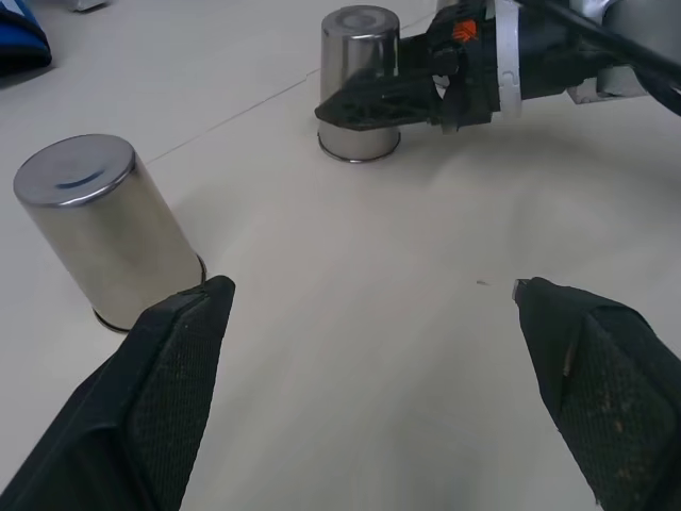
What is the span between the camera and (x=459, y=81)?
21.2 cm

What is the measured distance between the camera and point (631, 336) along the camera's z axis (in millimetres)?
67

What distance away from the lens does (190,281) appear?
0.211 m

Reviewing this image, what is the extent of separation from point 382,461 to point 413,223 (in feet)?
0.435

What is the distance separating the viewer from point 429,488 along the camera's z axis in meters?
0.143

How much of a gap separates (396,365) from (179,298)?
116mm

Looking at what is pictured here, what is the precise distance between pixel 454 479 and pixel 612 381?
0.307ft

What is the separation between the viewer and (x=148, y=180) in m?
0.176

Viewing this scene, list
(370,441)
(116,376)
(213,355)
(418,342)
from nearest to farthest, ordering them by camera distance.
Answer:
(116,376)
(213,355)
(370,441)
(418,342)

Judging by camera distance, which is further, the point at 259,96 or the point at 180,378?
the point at 259,96

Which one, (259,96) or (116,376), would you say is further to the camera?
(259,96)

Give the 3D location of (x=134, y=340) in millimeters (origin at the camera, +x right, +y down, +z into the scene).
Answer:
(-34, 14, 68)

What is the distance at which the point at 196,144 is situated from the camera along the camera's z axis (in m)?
0.302

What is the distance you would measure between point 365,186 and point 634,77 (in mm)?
146

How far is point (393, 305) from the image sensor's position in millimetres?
203

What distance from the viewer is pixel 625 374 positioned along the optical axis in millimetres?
63

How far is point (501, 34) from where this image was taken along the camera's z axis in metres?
0.198

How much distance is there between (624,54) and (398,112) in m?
0.105

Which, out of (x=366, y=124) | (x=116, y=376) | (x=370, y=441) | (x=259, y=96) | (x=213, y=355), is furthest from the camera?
(x=259, y=96)

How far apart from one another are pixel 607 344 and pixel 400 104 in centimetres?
18.8

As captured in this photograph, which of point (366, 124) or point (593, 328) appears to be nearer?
point (593, 328)

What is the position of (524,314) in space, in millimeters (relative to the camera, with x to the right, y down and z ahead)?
(43, 13, 98)

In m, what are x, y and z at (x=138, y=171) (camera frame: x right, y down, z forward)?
(-0.081, -0.034, 0.168)
